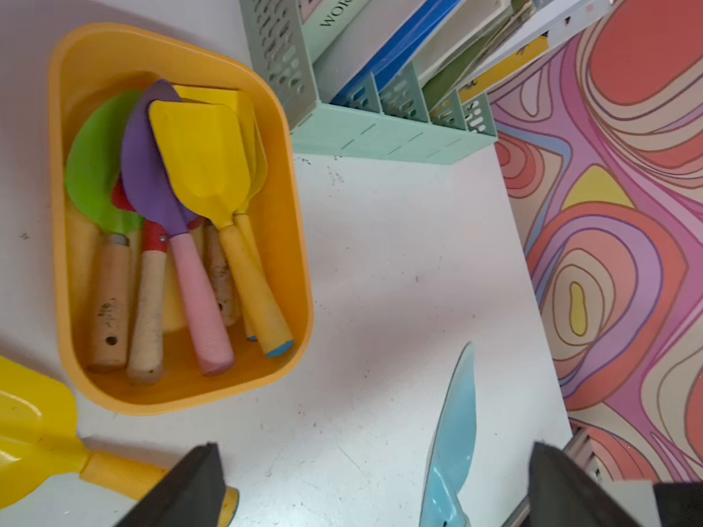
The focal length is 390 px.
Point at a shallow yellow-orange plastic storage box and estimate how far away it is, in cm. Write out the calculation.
Position in the image: (108, 58)
Opposite edges: (169, 38), (190, 406)
Size in pixels = √((190 − 169)² + (406 − 38)²) = 369 px
True size ≈ 24.5 cm
Distance from the camera = focal length × true size ÷ size in pixels = 390 × 24.5 ÷ 369 = 25.9 cm
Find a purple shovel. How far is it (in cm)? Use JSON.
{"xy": [147, 187], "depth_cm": 28.6}
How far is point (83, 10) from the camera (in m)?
0.316
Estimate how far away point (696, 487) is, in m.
0.164
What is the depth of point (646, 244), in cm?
64.7
